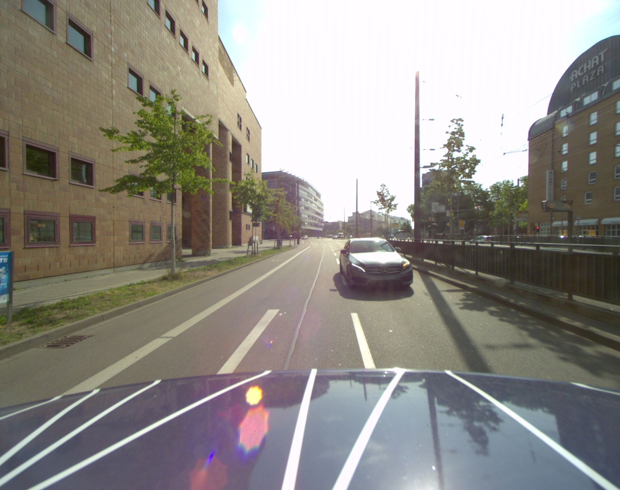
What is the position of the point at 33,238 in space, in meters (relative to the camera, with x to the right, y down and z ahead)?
(-8.14, -0.19, 7.82)

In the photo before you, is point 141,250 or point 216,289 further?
point 141,250

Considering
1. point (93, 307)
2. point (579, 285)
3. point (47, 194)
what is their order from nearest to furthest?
1. point (579, 285)
2. point (93, 307)
3. point (47, 194)

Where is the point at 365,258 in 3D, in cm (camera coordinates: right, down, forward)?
(180, 44, 843)

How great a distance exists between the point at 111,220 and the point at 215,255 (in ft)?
32.4

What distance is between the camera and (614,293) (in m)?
3.71

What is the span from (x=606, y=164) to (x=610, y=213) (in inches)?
259

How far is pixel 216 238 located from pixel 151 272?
53.8ft

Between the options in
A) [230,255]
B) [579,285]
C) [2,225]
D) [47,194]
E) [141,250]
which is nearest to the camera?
[579,285]

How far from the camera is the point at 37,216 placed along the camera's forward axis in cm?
755

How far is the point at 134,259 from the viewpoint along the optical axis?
11187 millimetres

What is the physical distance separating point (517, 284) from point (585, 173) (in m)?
48.0

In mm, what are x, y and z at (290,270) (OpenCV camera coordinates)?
(-952, 1262, 12897)

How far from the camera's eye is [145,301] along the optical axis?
684 cm

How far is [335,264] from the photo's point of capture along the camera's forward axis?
571 inches

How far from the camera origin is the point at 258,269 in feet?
44.2

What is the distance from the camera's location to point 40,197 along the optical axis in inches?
300

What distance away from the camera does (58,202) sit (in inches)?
319

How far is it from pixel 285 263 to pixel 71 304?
10.7 m

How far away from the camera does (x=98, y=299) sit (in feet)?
22.1

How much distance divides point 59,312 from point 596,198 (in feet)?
178

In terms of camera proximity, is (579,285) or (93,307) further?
(93,307)

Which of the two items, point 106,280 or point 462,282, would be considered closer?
point 462,282
